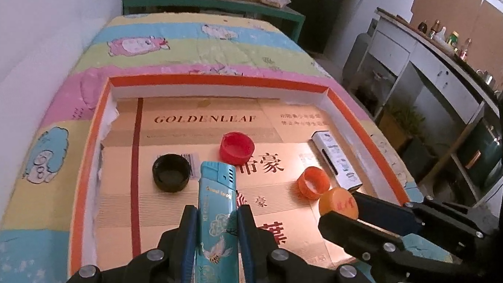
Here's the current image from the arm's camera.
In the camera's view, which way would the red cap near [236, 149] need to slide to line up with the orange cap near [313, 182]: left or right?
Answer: Right
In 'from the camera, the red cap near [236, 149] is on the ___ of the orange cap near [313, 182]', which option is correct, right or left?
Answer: Left
